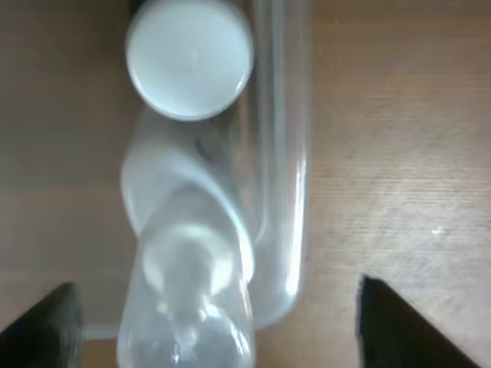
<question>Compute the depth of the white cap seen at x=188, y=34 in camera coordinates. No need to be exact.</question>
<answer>The white cap seen at x=188, y=34 sits about 10 cm away.</answer>
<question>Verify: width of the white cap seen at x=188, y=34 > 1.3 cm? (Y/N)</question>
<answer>Y</answer>
